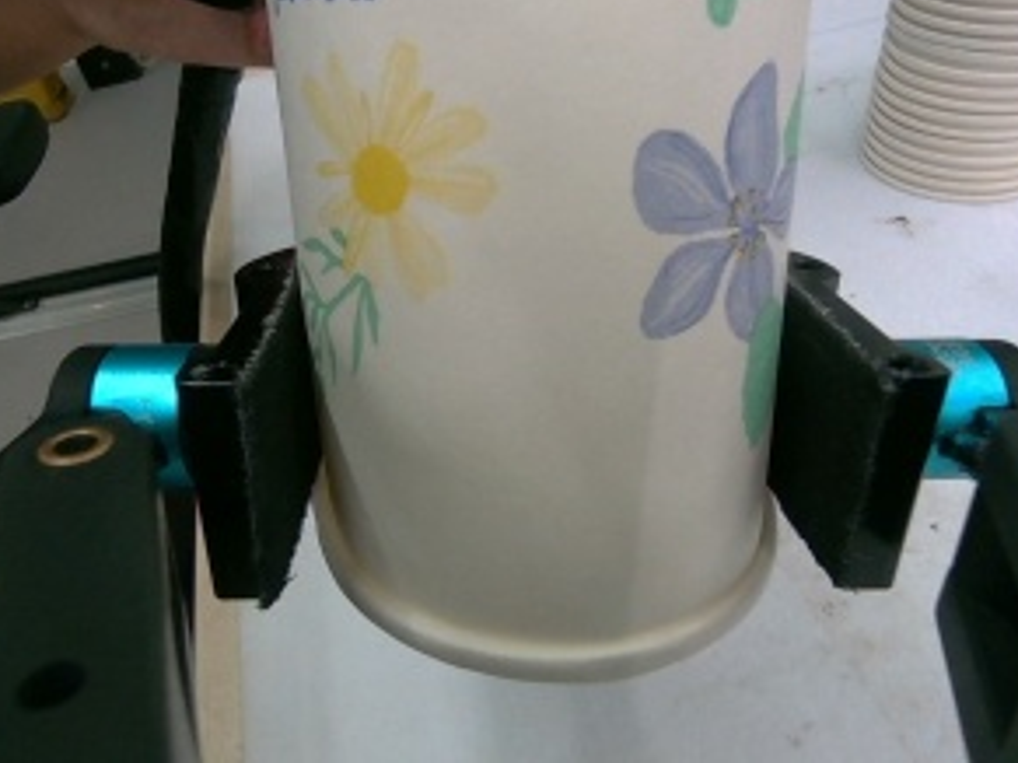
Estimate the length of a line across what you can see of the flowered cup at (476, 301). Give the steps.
Actual size ≈ 5.2 cm
Opposite edges: (306, 301), (778, 301)
Size in pixels = 778 − 306 = 472 px
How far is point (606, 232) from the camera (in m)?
0.071
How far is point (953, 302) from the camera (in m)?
0.255
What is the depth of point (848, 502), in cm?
8.0
